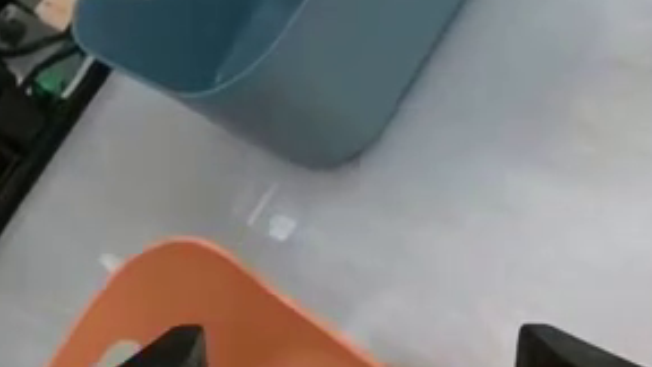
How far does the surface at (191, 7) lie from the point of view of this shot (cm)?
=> Roughly 50.4 cm
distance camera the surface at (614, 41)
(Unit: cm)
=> Roughly 39.0 cm
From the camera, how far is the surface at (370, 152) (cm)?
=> Roughly 44.1 cm
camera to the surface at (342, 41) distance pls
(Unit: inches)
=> Roughly 14.5 in
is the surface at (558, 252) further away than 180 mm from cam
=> Yes
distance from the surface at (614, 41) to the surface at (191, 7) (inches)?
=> Roughly 10.7 in
